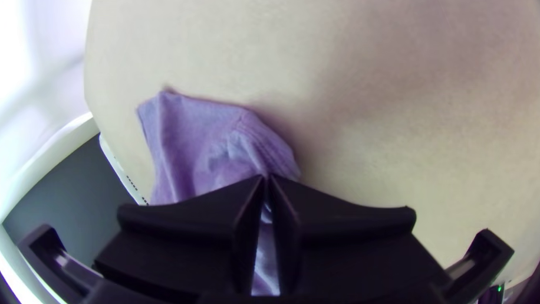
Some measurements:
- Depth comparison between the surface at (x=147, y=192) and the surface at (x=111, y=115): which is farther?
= surface at (x=147, y=192)
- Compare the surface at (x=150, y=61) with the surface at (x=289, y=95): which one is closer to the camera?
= surface at (x=289, y=95)
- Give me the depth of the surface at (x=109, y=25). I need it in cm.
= 15.3
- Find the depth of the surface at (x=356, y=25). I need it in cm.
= 6.7
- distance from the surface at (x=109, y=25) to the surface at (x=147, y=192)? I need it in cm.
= 48.1
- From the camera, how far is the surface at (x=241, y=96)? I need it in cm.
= 12.2
